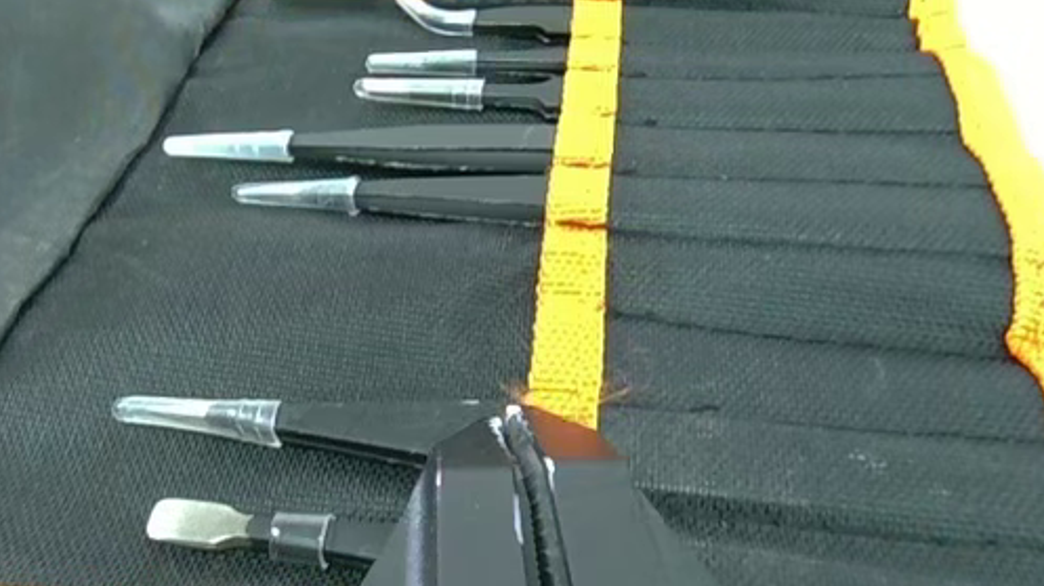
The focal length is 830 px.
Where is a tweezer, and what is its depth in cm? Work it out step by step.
Pixel: (505, 145)
Opposite edges: (164, 149), (551, 149)
Size in the image = 551 − 164 = 387 px
Actual size ≈ 7.8 cm
Depth = focal length × actual size ÷ size in the image = 830 × 7.8 ÷ 387 = 16.7 cm
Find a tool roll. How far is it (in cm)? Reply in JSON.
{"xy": [771, 282], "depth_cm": 12.7}
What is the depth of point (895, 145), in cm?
14.5
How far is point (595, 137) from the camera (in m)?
0.152
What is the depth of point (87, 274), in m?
0.144
